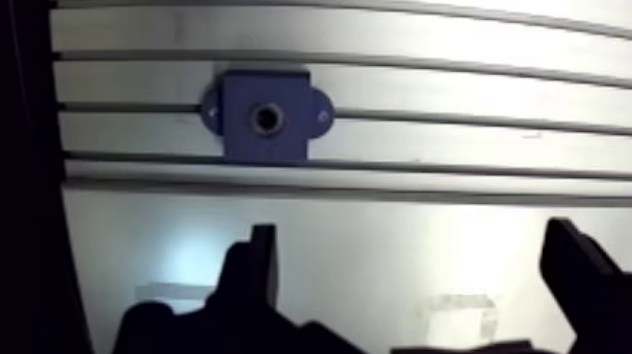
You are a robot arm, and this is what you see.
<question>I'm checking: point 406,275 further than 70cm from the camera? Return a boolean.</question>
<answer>False</answer>
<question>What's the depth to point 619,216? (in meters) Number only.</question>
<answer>0.53</answer>
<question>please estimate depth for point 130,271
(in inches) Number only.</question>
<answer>22</answer>
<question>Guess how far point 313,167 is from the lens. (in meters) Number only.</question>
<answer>0.52</answer>
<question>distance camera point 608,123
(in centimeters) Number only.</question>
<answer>50</answer>
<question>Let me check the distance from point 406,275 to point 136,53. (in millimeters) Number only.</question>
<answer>343</answer>
